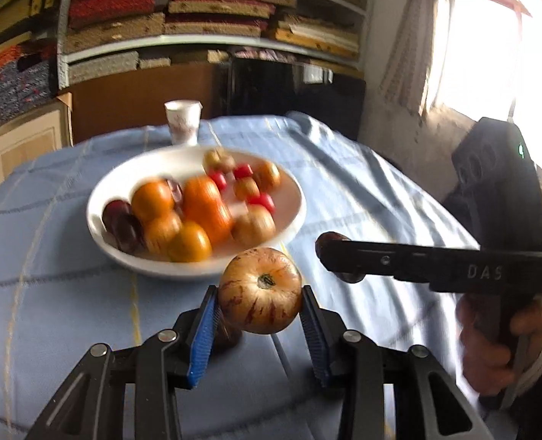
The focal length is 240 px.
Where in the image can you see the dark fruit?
(346, 277)

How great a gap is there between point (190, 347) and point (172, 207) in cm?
16.6

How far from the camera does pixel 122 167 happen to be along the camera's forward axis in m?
0.274

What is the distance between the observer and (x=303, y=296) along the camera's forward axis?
0.113 metres

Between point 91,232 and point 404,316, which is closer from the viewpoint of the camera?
point 91,232

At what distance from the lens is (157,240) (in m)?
0.183

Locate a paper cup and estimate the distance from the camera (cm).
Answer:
(183, 121), 40.5 cm

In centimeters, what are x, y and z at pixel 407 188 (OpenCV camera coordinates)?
(27.2, -6.6, 40.9)

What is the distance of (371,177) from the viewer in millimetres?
436

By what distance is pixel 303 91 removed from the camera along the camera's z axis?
1.242 metres

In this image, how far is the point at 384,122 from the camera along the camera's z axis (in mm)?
1414

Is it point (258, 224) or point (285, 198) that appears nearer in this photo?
point (258, 224)

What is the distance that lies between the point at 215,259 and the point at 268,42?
55.60 inches

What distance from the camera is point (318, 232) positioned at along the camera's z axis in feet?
0.925

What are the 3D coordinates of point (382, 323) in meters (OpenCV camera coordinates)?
(0.109, 0.097, 0.192)

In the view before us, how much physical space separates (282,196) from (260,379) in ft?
0.697

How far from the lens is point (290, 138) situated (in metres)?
0.545

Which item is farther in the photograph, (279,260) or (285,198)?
(285,198)

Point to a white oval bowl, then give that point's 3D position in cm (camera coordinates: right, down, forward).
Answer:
(117, 246), at (-13.6, 2.2, 17.6)

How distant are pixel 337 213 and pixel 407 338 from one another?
0.629 ft
